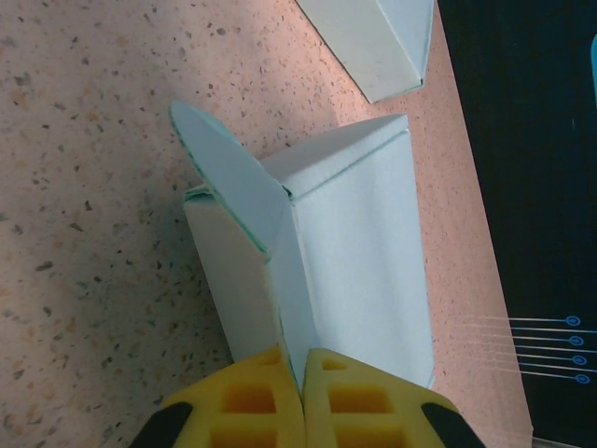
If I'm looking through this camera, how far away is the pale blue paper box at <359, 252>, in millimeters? Around 126 millimeters.
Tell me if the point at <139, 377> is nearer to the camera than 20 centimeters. Yes
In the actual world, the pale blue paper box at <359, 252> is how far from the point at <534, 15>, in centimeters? I'd say 45.6 centimeters.
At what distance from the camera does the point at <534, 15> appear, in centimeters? Somewhere near 41.4 centimeters.
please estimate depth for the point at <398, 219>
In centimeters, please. Roughly 15.7 centimeters from the viewpoint.
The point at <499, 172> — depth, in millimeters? It's 505 millimeters away.
